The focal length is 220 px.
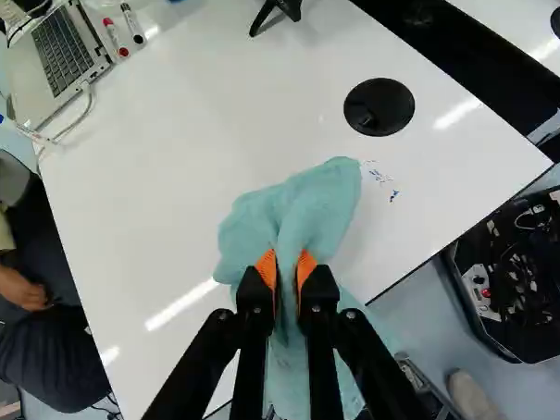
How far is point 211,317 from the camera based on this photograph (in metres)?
0.121

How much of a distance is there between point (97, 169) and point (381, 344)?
45.0 centimetres

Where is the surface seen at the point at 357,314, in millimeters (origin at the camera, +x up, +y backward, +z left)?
(-58, -120, -43)

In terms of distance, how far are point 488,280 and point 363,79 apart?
84.0cm

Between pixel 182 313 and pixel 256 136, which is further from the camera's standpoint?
pixel 256 136

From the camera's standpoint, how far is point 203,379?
9.5cm

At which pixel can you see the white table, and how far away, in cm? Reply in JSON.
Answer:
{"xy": [166, 203], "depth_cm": 32.1}

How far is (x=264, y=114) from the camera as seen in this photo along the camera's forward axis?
329 mm

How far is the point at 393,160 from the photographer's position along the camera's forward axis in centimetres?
27.2

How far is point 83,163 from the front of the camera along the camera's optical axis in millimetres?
373

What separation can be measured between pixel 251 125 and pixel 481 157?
11.49 inches

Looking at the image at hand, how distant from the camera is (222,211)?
0.299 meters

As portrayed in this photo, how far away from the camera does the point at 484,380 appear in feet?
2.431

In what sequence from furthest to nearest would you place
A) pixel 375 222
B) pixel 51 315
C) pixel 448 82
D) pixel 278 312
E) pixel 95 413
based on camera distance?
pixel 95 413
pixel 51 315
pixel 448 82
pixel 375 222
pixel 278 312

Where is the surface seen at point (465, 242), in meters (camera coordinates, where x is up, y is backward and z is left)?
(-0.119, -0.776, -0.669)

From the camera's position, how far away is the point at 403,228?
9.76 inches

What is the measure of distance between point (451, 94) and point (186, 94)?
0.381 m

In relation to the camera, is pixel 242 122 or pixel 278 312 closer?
pixel 278 312

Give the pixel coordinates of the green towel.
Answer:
[317, 207]
